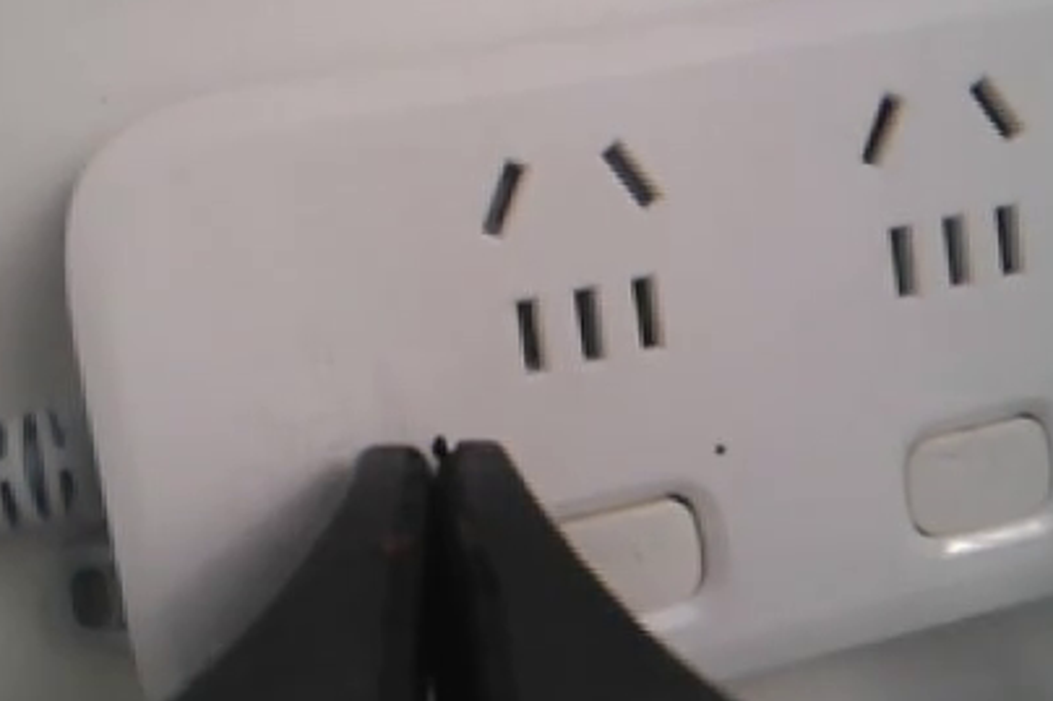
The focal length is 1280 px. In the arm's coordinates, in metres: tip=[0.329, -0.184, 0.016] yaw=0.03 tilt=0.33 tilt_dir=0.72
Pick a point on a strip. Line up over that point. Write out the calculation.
Strip: at (371, 285)
Spot straight below the gripper: (360, 483)
Offset right in the image ≈ -0.003 m
Offset up in the image ≈ 0.027 m
Image right, in the arm's axes = (cos(yaw), sin(yaw)) = (cos(0.03), sin(0.03)) = (1.000, 0.030)
Image up, in the arm's axes = (-sin(yaw), cos(yaw)) = (-0.030, 1.000)
Move = offset right * image right + offset up * image up = -0.003 * (1.000, 0.030) + 0.027 * (-0.030, 1.000) = (-0.004, 0.027) m
New position = tip + move = (0.329, -0.184) + (-0.004, 0.027) = (0.325, -0.157) m
Distance to move = sqrt((-0.004)^2 + 0.027^2) = 0.027 m
Lined up before the move (within 0.02 m)? 0.027 >= 0.02, so no
